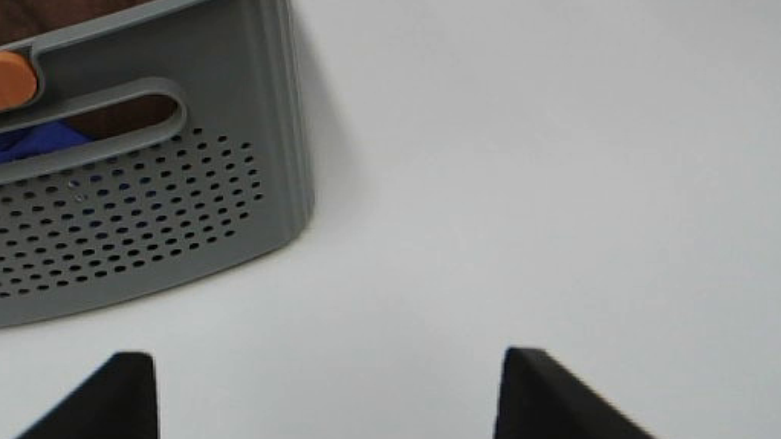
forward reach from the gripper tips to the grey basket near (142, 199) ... 10 inches
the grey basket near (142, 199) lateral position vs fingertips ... left 3 inches
